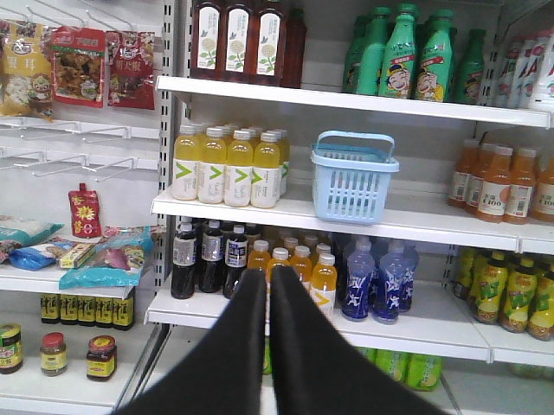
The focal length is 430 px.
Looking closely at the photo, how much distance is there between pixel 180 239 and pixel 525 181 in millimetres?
891

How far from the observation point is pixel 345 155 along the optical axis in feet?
3.86

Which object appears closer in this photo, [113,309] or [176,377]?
[176,377]

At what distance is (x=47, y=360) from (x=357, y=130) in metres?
1.09

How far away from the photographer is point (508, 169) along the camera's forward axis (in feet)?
3.59

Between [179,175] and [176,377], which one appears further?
[179,175]

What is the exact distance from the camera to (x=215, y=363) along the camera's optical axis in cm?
7.8

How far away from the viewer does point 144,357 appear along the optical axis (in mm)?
1308

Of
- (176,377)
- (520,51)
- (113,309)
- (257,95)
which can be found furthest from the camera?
(113,309)

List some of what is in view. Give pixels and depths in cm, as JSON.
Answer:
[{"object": "basket", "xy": [351, 194], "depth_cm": 96.7}, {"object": "pale yellow bottles", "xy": [229, 169], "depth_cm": 101.1}]

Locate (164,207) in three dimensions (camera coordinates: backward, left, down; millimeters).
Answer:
(-1021, 245, 42)

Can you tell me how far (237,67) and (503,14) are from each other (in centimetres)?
77.4

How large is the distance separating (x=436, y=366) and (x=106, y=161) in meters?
1.15

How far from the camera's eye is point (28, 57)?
1.21 metres

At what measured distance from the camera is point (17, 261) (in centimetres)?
111.3

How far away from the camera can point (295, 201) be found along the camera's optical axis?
1.15m

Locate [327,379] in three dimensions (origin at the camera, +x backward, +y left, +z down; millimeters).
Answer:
(-79, -11, 35)

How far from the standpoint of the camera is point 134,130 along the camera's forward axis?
130.5 centimetres
